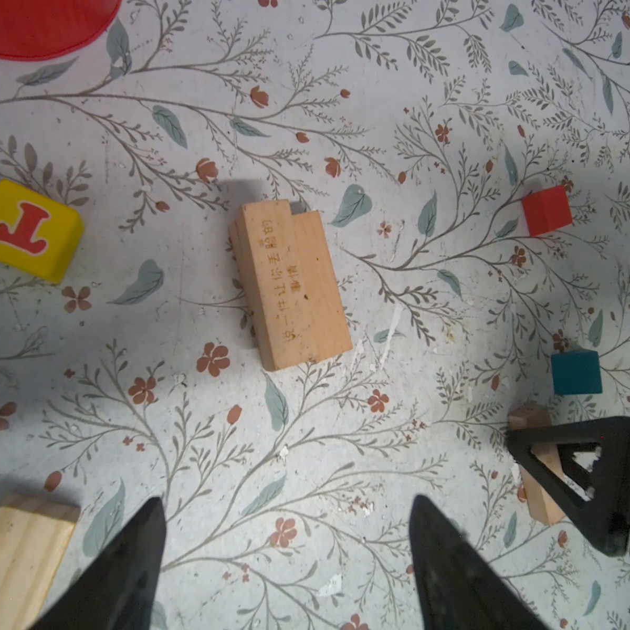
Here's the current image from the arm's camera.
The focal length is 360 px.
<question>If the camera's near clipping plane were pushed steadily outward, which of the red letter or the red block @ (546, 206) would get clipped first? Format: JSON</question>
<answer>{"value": "the red letter"}</answer>
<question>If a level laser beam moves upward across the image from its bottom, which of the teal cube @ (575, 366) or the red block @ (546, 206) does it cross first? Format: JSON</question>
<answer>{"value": "the teal cube"}</answer>
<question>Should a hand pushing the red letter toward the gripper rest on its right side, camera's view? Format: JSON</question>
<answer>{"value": "no"}</answer>
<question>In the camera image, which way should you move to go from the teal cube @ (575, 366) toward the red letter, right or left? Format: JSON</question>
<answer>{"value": "left"}</answer>
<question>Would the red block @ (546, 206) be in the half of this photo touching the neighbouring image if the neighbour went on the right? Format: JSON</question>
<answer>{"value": "yes"}</answer>
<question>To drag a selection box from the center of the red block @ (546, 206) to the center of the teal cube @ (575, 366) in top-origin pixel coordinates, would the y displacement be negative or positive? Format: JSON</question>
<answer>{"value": "positive"}</answer>
